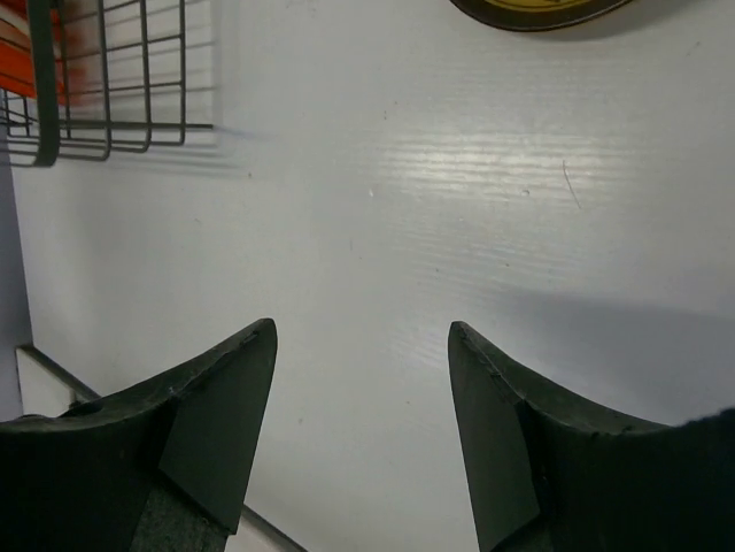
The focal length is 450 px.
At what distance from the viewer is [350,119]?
0.859 feet

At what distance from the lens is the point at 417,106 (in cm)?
23.5

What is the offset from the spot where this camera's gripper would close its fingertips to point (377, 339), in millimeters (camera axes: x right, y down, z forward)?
(6, 21, 125)

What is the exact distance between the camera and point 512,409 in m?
0.077

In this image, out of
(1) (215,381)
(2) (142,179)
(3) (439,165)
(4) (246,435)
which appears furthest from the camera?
(2) (142,179)

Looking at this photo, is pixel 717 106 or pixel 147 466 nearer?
pixel 147 466

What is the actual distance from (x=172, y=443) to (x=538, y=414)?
0.061m

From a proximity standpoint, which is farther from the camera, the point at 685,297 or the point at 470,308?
the point at 470,308

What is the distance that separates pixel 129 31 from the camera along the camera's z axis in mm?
388

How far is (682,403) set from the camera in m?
0.183

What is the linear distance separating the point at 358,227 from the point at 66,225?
0.444 meters

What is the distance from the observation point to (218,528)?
9.8 centimetres

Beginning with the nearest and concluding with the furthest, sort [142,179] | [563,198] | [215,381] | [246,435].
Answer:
[215,381], [246,435], [563,198], [142,179]

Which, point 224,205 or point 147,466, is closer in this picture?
point 147,466

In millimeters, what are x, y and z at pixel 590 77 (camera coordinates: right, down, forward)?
(89, -81, 186)

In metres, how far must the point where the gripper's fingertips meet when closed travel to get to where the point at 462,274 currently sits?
0.100

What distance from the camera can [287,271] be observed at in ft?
1.023

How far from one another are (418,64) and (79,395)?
581 mm

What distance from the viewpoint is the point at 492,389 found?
9.0 cm

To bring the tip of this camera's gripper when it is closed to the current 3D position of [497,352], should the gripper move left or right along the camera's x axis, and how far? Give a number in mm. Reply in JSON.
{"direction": "right", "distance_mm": 36}

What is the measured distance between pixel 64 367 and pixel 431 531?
563 mm

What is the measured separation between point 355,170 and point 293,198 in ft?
0.181

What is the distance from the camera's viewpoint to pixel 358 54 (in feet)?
0.827

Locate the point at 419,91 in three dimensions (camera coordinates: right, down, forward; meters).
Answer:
(0.022, -0.094, 0.234)

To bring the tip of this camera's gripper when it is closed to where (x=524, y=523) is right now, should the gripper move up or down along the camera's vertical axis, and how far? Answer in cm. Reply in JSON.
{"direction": "down", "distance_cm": 2.1}

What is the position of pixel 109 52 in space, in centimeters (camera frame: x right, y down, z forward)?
(-24.9, -20.4, 41.3)

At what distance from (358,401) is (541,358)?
0.409ft
